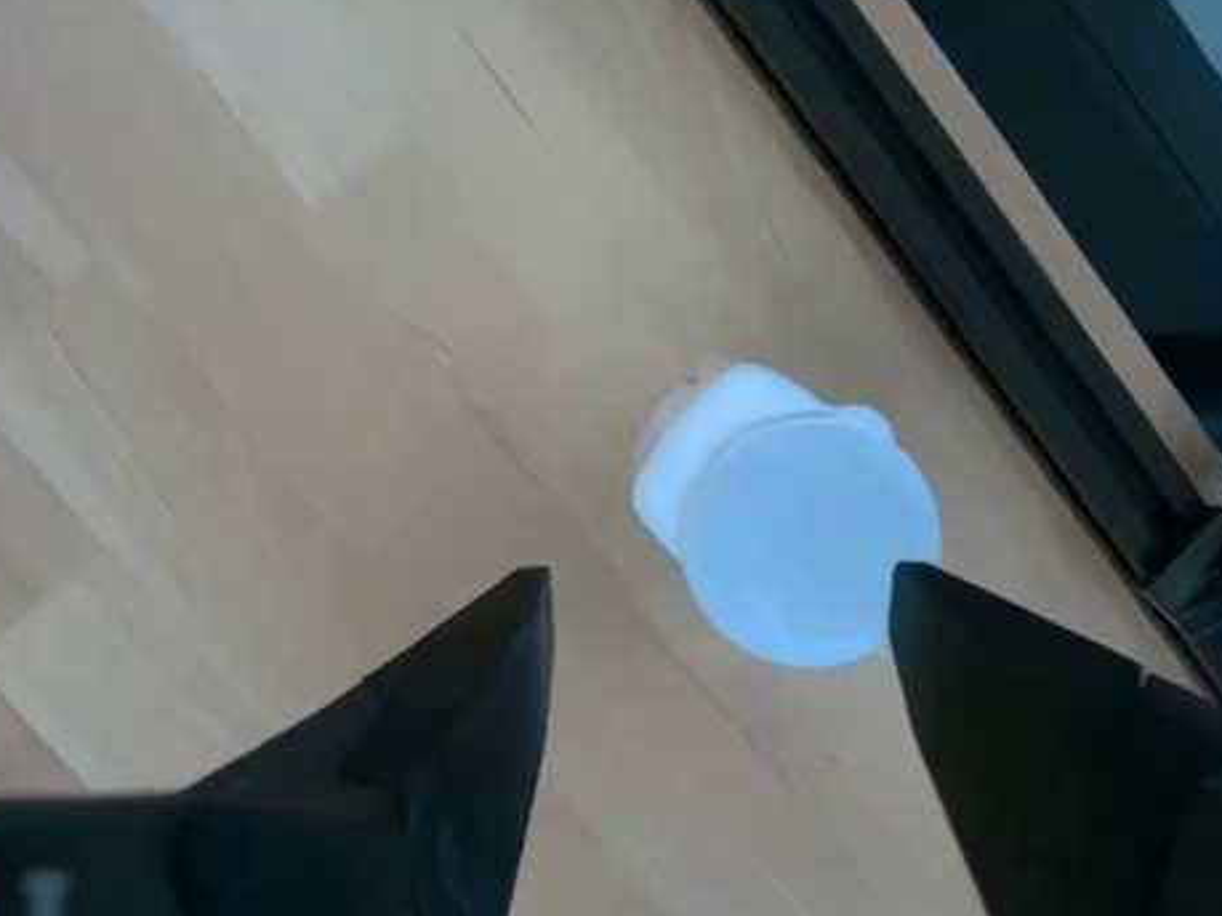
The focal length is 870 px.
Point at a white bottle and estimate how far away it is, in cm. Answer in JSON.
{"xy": [784, 499], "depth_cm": 12.7}
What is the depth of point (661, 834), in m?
0.224
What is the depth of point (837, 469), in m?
0.126
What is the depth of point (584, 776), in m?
0.222
